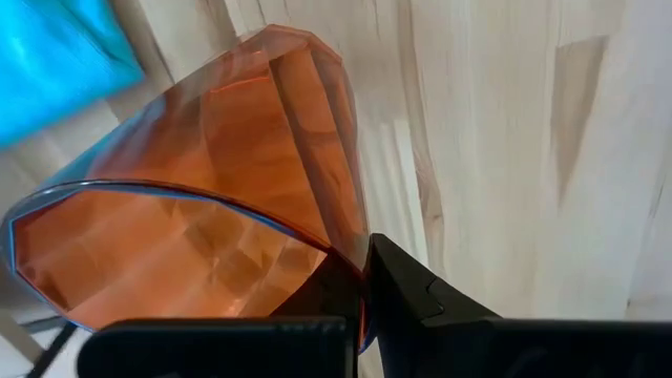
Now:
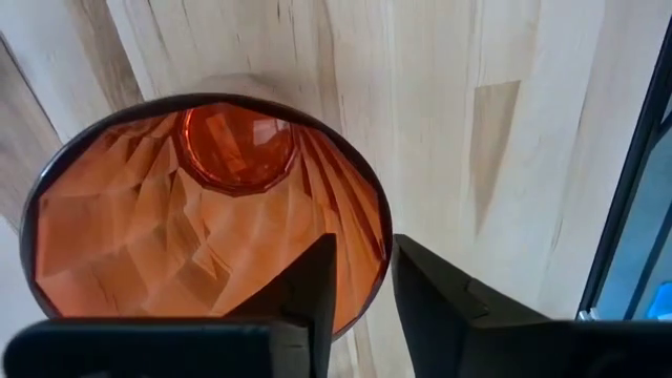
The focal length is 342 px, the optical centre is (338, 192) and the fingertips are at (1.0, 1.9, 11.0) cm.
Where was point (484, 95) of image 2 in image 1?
[566, 54]
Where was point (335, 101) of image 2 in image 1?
[415, 77]
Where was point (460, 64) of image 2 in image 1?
[539, 24]
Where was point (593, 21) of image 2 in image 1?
out of view
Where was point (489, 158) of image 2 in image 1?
[573, 120]
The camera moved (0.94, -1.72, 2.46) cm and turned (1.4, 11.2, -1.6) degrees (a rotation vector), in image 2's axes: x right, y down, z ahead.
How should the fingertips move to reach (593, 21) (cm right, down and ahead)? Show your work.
Same point in image 1: out of view, so can't triangulate
Estimated depth ≈ 21.5 cm
Right of the camera ≈ 16.3 cm
Down from the camera ≈ -10.9 cm
Offset = (right, down, depth) - fingertips = (16.3, -10.9, 21.5) - (1.0, 1.9, 11.0) = (15.3, -12.8, 10.5) cm
Would closing now pinch that exact spot? no
